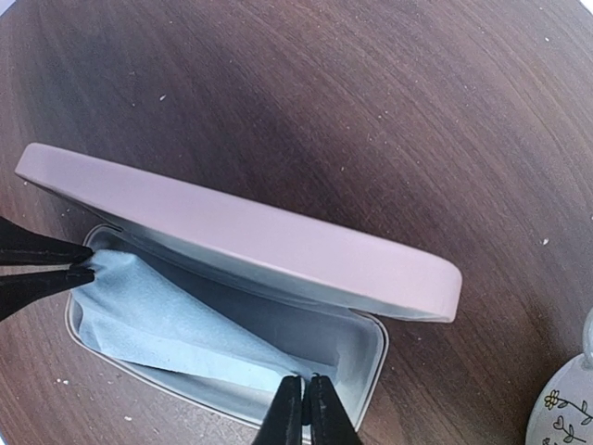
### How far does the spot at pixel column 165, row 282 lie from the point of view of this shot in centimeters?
12.8 cm.

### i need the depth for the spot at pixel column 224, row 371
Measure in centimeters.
13.8 cm.

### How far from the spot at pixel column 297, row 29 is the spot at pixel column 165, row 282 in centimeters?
17.2 cm.

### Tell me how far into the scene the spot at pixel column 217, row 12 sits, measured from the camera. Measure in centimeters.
18.8 cm.

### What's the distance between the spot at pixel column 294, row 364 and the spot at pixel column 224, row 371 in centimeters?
3.5 cm.

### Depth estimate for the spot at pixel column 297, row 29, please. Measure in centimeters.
18.1 cm.

